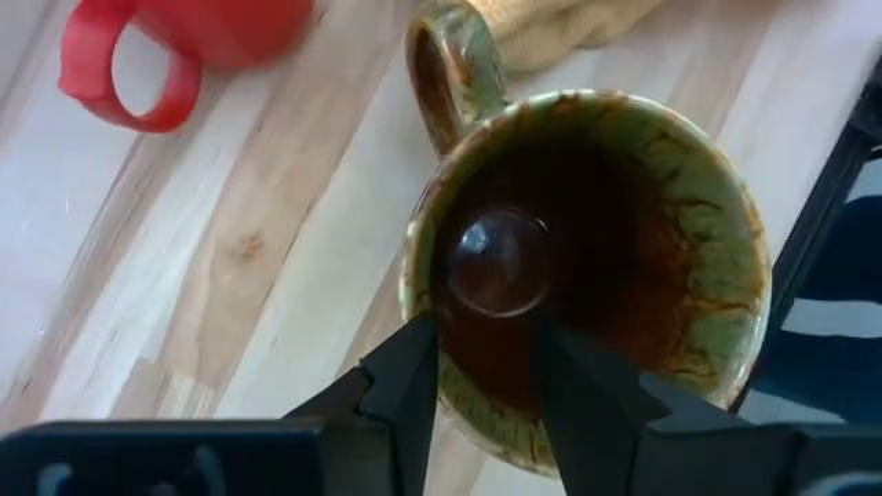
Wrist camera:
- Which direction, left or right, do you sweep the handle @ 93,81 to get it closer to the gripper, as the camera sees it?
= right
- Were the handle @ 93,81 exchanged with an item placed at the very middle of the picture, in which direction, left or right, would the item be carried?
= left
